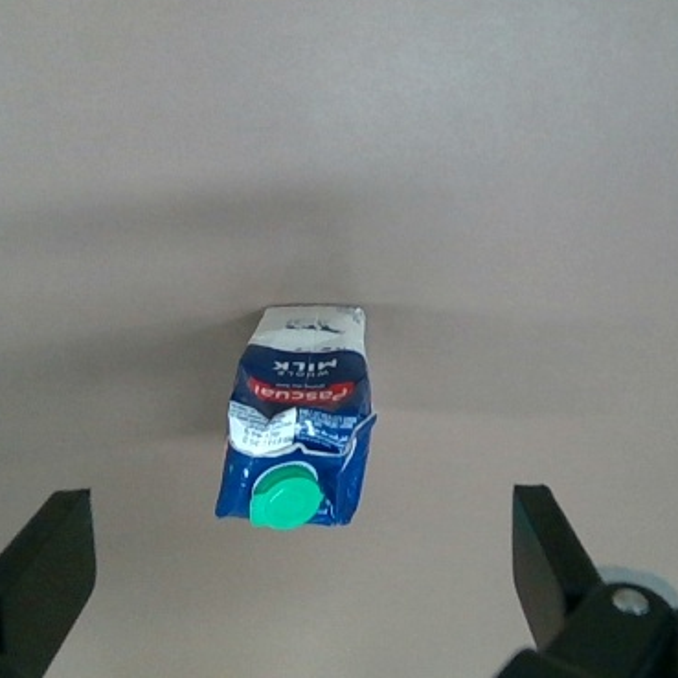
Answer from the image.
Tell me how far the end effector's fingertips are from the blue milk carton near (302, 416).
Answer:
around 19.1 centimetres
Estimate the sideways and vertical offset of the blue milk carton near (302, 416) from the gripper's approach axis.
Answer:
left 1.1 centimetres, then down 4.9 centimetres
